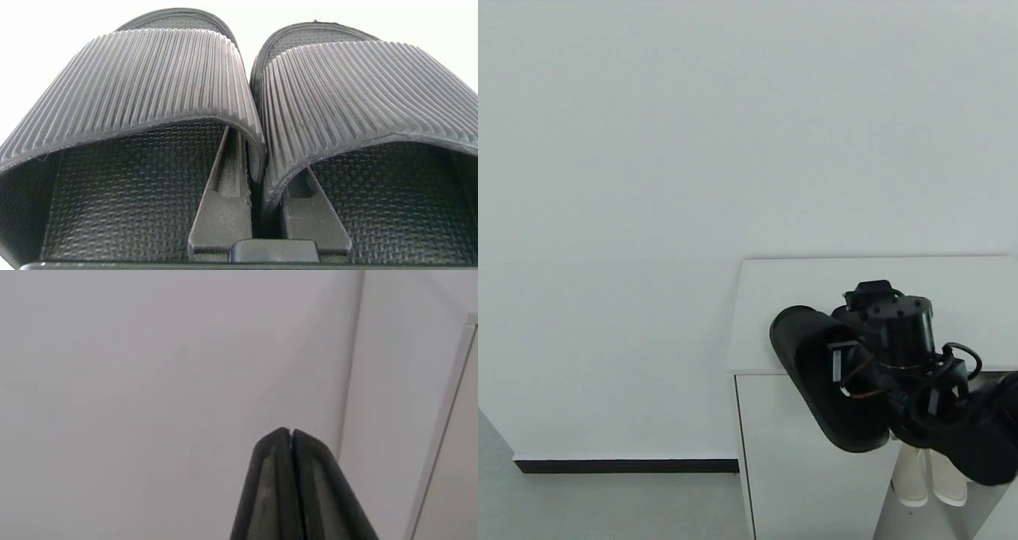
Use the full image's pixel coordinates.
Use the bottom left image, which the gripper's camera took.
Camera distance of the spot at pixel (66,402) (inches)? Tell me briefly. The depth of the spot at pixel (66,402) is 31.6 inches.
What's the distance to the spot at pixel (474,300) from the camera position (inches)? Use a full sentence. The range from the camera to the spot at pixel (474,300) is 17.9 inches.
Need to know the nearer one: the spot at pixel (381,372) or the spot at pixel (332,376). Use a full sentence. The nearer to the camera, of the spot at pixel (381,372) and the spot at pixel (332,376), is the spot at pixel (381,372).
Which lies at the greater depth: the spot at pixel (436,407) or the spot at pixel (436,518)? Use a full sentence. Of the two, the spot at pixel (436,407) and the spot at pixel (436,518), the farther is the spot at pixel (436,518).
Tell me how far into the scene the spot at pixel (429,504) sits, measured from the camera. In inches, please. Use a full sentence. The spot at pixel (429,504) lies at roughly 22.5 inches from the camera.
